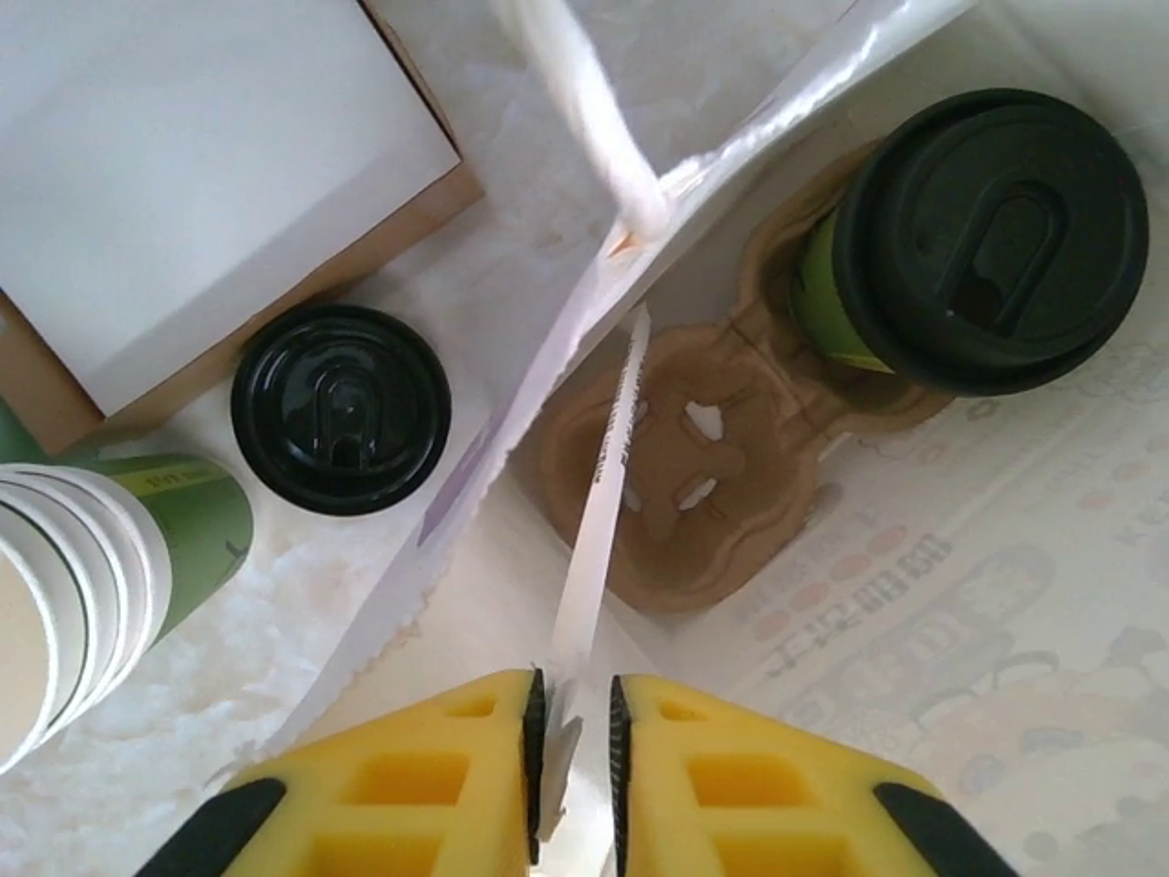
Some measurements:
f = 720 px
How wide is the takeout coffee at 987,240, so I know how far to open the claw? I'd estimate 8.6 cm.
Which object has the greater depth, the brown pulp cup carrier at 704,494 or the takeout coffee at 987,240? The brown pulp cup carrier is the more distant one.
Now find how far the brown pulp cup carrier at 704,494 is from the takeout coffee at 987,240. roughly 16.6 cm
